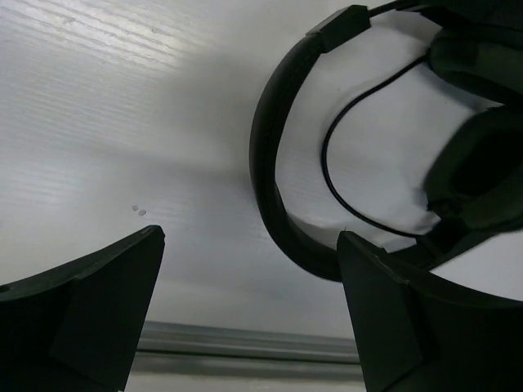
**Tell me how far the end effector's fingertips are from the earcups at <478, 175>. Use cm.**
About 15.1cm straight-line.

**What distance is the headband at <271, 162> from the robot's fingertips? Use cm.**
roughly 4.1cm

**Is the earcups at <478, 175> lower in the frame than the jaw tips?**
No.

